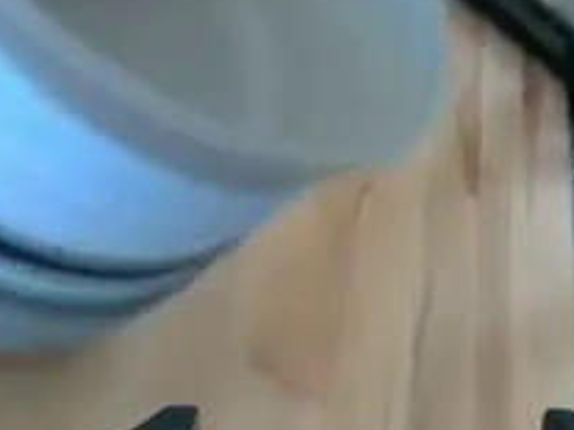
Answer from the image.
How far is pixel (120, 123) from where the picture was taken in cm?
19.0cm
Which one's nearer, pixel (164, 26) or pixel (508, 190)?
Pixel (164, 26)
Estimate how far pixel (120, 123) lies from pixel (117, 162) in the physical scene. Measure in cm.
1.4cm
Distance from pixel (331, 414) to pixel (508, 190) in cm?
26.5cm
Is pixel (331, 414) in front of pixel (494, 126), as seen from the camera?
Yes
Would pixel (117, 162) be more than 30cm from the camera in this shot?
No
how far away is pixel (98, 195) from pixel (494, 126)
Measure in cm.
46.9cm
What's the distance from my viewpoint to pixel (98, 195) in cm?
21.4cm
